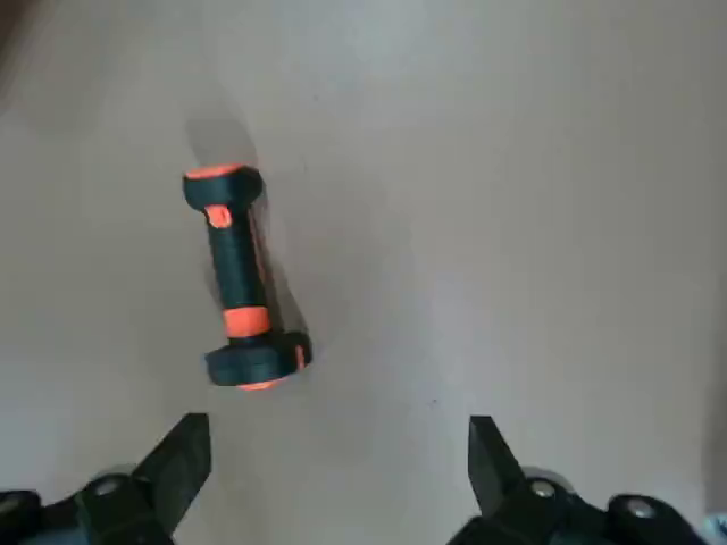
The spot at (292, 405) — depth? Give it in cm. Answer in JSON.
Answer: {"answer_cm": 43.0}
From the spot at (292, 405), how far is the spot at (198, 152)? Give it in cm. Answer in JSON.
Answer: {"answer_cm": 24.8}
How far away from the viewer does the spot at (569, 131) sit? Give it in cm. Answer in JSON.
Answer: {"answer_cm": 36.0}
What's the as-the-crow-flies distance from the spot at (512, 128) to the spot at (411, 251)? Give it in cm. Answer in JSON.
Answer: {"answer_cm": 13.0}
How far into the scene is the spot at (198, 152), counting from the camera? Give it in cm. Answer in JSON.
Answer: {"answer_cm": 36.4}
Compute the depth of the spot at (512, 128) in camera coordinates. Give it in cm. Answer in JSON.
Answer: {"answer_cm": 36.0}
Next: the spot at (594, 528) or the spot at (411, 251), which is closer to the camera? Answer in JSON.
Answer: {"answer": "spot at (594, 528)"}
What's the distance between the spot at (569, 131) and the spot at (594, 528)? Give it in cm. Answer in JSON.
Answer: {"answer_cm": 34.2}
